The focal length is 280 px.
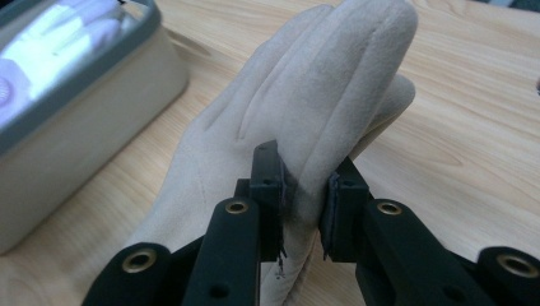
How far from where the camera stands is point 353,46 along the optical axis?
76 mm

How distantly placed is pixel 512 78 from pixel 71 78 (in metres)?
0.351

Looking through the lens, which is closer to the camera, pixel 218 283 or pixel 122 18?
pixel 218 283

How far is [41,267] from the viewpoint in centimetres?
22.6

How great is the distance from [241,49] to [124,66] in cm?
13.5

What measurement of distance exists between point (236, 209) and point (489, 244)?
0.183 metres

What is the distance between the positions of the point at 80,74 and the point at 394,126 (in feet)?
0.814

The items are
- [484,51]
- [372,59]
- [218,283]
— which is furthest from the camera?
[484,51]

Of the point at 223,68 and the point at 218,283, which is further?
the point at 223,68

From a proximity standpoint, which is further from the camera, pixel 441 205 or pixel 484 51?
pixel 484 51

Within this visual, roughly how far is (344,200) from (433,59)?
9.70 inches

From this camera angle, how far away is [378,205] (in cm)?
7.2

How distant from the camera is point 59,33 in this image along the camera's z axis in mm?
249

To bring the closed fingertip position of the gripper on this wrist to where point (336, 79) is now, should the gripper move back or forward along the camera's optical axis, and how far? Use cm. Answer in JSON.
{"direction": "back", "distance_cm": 3.2}

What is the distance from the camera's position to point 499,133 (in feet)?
0.682

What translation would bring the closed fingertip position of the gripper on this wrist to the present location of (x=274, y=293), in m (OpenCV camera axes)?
(-0.007, 0.053, 0.003)

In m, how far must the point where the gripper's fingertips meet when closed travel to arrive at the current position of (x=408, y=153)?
0.141

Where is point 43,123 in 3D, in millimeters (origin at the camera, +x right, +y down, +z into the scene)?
(-167, -22, 203)

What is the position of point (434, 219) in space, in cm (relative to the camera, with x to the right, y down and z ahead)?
(11.1, 4.5, 18.5)

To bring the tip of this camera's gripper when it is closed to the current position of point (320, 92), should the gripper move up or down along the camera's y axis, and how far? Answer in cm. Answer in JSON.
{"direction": "up", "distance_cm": 2.5}

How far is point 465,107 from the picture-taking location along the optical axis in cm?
22.5

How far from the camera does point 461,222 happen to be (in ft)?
0.595

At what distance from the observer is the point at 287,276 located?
0.112 m

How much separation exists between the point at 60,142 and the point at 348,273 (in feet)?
0.787

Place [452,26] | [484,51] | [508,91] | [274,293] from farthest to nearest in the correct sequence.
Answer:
1. [452,26]
2. [484,51]
3. [508,91]
4. [274,293]

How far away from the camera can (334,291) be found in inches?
6.92

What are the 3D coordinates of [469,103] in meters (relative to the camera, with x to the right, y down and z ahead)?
(0.164, -0.040, 0.226)
